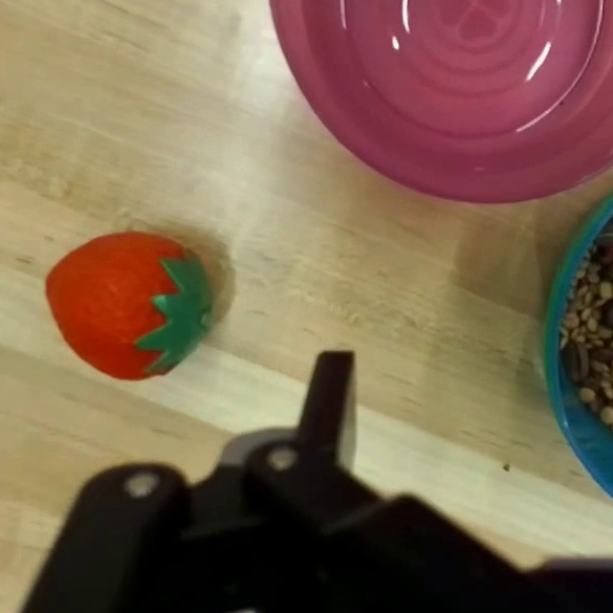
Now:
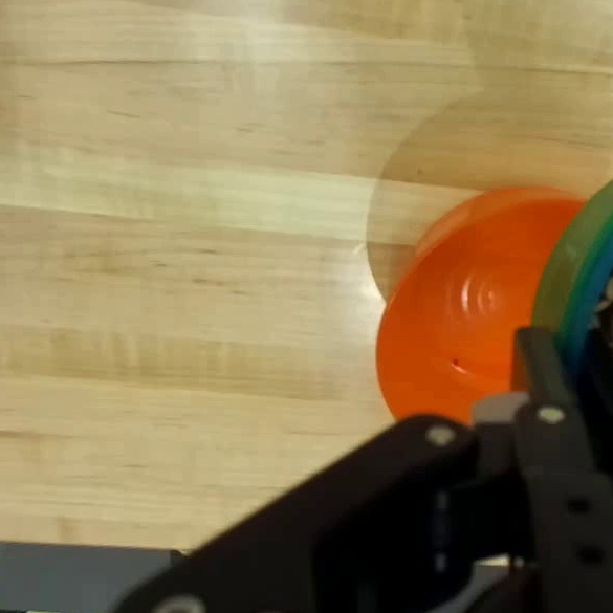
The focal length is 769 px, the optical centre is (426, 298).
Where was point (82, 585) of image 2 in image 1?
out of view
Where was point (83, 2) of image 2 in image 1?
out of view
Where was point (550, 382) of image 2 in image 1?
on the gripper
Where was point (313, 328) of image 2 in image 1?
out of view
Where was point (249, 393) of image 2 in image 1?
out of view
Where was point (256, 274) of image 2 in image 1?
out of view
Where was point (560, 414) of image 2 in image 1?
on the gripper
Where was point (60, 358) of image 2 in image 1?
out of view
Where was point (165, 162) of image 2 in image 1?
out of view
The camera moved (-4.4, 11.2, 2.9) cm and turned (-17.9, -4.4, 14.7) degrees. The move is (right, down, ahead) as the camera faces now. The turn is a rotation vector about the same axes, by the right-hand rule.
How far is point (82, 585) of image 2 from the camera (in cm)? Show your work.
Same point in image 1: out of view, so can't triangulate
Depth by eye ≈ 157.5 cm
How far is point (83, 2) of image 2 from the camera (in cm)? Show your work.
Same point in image 1: out of view, so can't triangulate
Depth by eye ≈ 25.8 cm
